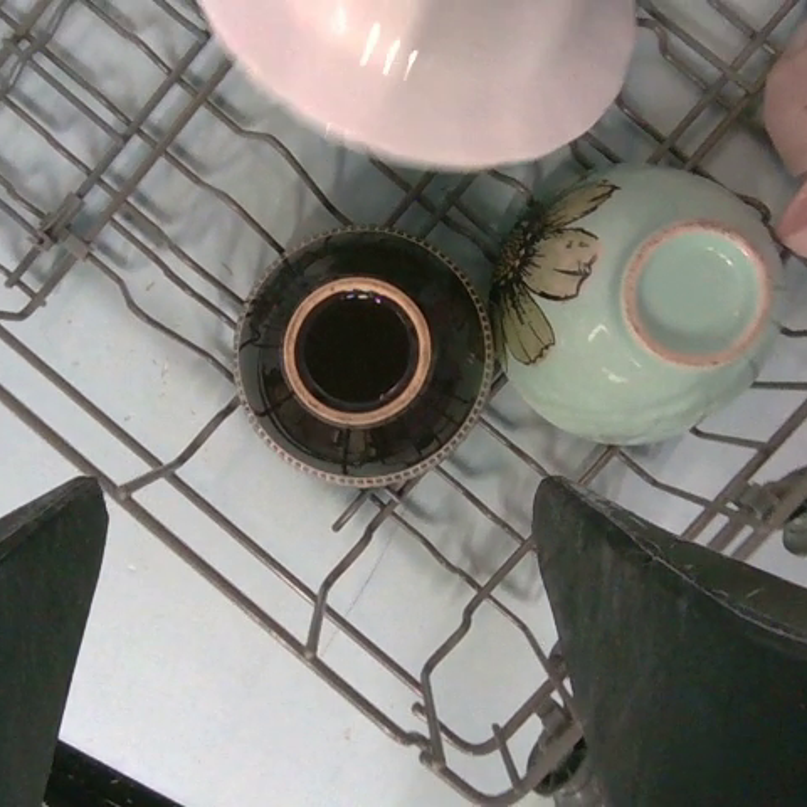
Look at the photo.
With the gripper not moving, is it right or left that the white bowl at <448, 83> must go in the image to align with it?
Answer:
Left.
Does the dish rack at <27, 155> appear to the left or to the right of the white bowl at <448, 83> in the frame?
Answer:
Left.
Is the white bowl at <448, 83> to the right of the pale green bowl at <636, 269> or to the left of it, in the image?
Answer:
Left.
